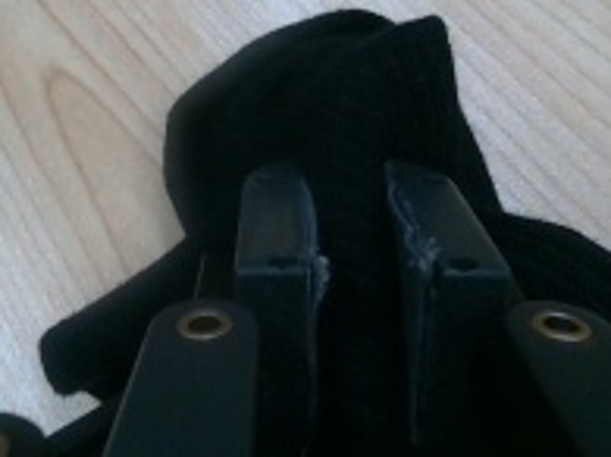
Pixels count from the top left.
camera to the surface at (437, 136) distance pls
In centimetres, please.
It's about 10.0 cm away.
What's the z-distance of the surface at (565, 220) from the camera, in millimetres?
125 mm from the camera.
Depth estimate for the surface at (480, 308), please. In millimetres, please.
Roughly 75 mm.
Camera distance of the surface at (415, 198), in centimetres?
It's roughly 8.8 cm from the lens.
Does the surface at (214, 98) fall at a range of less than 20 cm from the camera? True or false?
true
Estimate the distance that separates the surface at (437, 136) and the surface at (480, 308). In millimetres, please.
They're about 33 mm apart.
